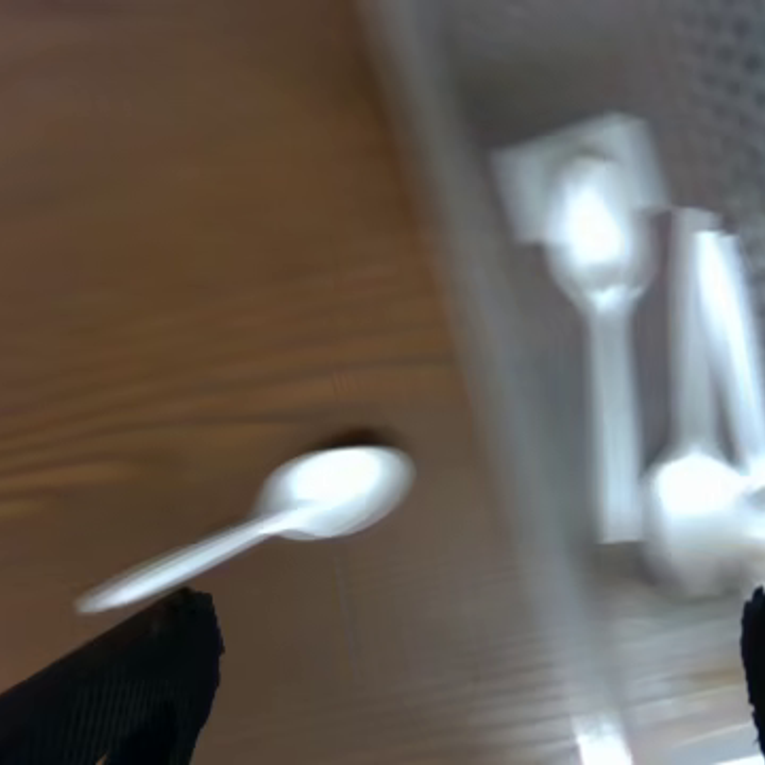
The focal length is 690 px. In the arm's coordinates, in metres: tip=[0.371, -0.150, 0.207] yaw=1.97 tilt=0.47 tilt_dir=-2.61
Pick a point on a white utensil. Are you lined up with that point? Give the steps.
White utensil: at (598, 243)
Going straight down, the gripper lands at: (501, 464)
Error right in the image ≈ 0.042 m
Error up in the image ≈ 0.100 m
Image right, in the arm's axes = (cos(yaw), sin(yaw)) = (cos(1.97), sin(1.97)) = (-0.389, 0.921)
Image up, in the arm's axes = (-sin(yaw), cos(yaw)) = (-0.921, -0.389)
Move = error right × image right + error up × image up = 0.042 × (-0.389, 0.921) + 0.100 × (-0.921, -0.389) = (-0.108, 0.000) m
New position = tip + move = (0.371, -0.150) + (-0.108, 0.000) = (0.263, -0.150) m
Length of the move = √((-0.108)² + 0.000²) = 0.108 m
Lined up (within 0.02 m)? 0.108 ≥ 0.02, so no
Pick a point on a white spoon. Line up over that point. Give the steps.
White spoon: at (695, 485)
Going straight down, the gripper lands at: (501, 464)
Error right in the image ≈ 0.087 m
Error up in the image ≈ -0.008 m
Image right, in the arm's axes = (cos(yaw), sin(yaw)) = (cos(1.97), sin(1.97)) = (-0.389, 0.921)
Image up, in the arm's axes = (-sin(yaw), cos(yaw)) = (-0.921, -0.389)
Move = error right × image right + error up × image up = 0.087 × (-0.389, 0.921) + (-0.008) × (-0.921, -0.389) = (-0.026, 0.083) m
New position = tip + move = (0.371, -0.150) + (-0.026, 0.083) = (0.345, -0.067) m
Length of the move = √((-0.026)² + 0.083²) = 0.087 m
Lined up before moving (within 0.02 m)? 0.087 ≥ 0.02, so no
